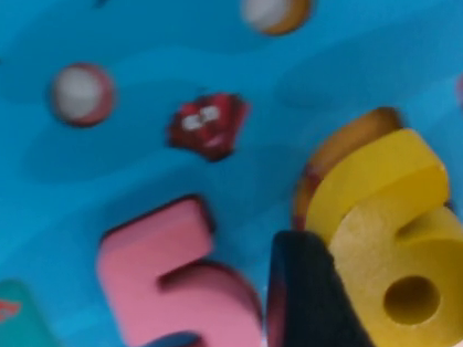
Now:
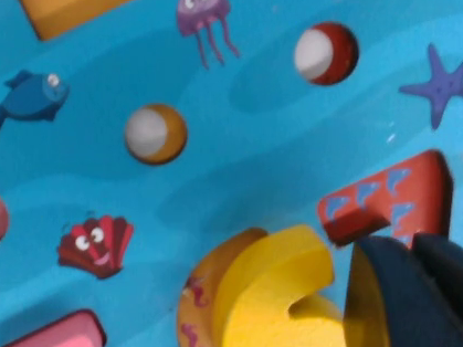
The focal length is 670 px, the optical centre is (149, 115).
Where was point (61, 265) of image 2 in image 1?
[169, 147]
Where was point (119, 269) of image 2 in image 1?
[231, 151]
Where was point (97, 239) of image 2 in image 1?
[208, 119]
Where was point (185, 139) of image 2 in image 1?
[311, 6]
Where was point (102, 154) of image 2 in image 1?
[218, 23]
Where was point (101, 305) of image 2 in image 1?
[210, 190]
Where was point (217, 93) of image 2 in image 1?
out of view
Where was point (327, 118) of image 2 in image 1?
out of view
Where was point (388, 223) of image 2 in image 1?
out of view
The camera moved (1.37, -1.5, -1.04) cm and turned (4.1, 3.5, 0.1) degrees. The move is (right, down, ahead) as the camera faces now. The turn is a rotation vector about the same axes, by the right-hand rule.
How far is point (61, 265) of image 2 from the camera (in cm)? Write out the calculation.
In image 1: (169, 147)
Lens distortion: small
Corrected for the turn = (169, 147) rotated by (-4.1, -3.5, -0.1) degrees = (128, 195)
Shift in y = 195 - 265 = -70 px
Pixels from centre = 195 - 115 = 80 px
Depth = (focal length × move down - pixels from centre × move ahead) / shift = (670 × (-1.5) - 80 × (-1.04)) / (-70) = (-1005 - (-83.2)) / (-70) = -921.8 / (-70) = 13.2 cm
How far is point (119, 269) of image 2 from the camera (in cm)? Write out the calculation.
In image 1: (231, 151)
Lens distortion: small
Corrected for the turn = (231, 151) rotated by (-4.1, -3.5, -0.1) degrees = (190, 199)
Shift in x = 190 - 119 = 71 px
Pixels from centre = 190 - 149 = 41 px
Depth = (focal length × move right - pixels from centre × move ahead) / shift = (670 × 1.37 - 41 × (-1.04)) / 71 = (917.9 - (-42.64)) / 71 = 960.54 / 71 = 13.5 cm
